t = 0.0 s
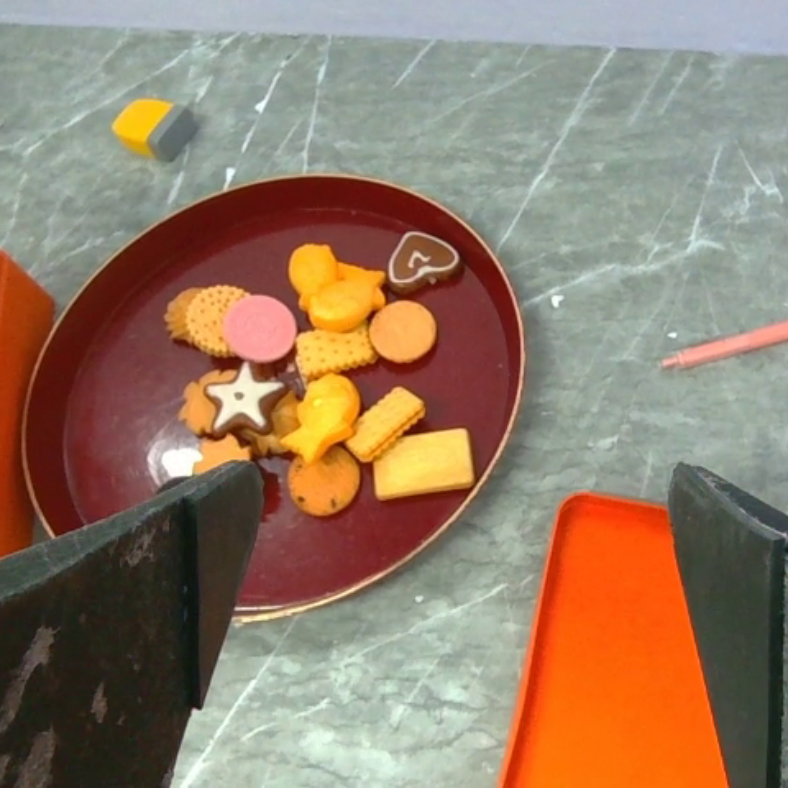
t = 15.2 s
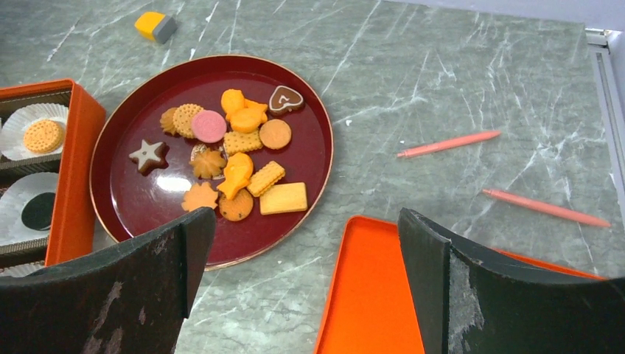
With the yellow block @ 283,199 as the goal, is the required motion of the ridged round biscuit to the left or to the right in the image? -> right
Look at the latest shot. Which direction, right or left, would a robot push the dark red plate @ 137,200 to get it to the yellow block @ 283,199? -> right
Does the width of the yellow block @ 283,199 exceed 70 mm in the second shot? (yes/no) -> no
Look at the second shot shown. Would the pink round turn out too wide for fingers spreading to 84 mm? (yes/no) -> no
